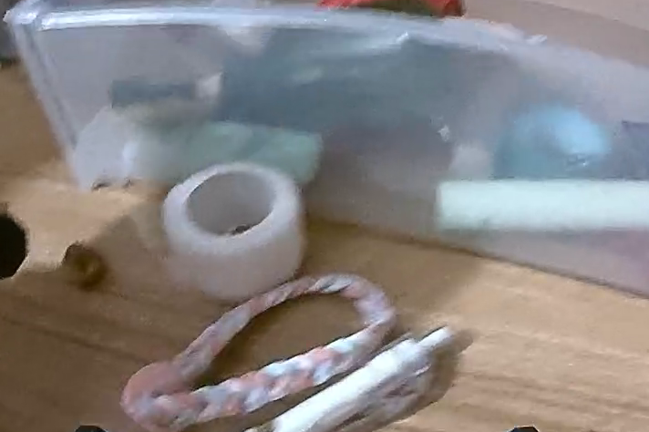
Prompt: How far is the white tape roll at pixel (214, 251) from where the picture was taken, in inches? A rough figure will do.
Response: 6 inches

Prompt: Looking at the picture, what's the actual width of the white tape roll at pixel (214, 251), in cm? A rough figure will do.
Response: 4 centimeters

